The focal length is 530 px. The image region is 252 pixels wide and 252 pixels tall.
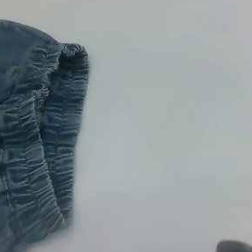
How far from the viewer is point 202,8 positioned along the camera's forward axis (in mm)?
600

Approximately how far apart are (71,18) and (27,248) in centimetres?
28.0

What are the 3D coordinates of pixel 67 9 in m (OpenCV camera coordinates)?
(-0.068, -0.135, 0.624)

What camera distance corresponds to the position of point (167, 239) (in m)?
0.451

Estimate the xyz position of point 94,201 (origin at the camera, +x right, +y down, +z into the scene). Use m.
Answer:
(-0.028, 0.068, 0.479)

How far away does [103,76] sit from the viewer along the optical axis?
22.11 inches

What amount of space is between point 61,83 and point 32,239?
17.3 centimetres

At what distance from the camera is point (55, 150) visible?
508 mm

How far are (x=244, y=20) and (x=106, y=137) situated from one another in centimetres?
20.3

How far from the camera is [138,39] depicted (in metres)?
0.585

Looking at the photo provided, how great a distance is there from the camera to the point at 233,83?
0.537 meters

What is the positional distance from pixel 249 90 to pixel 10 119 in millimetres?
237

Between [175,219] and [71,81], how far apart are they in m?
0.188

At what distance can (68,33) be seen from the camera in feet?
1.975

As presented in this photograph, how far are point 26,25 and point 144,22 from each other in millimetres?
138

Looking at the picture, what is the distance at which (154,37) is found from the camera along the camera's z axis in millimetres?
584

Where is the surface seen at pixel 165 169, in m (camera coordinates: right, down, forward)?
(0.036, 0.040, 0.490)

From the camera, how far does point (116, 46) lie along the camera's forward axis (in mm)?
582
